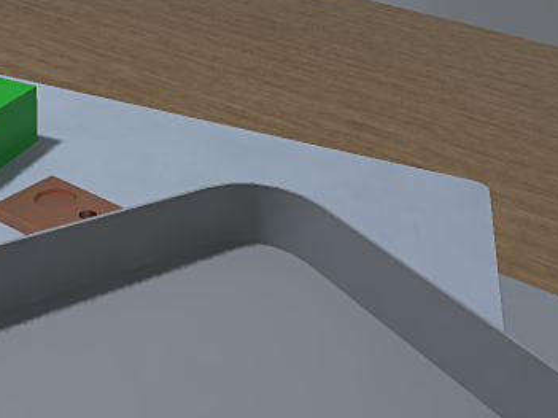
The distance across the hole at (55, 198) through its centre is 3 cm.
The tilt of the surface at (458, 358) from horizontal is 90°.
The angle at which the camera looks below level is 31°.
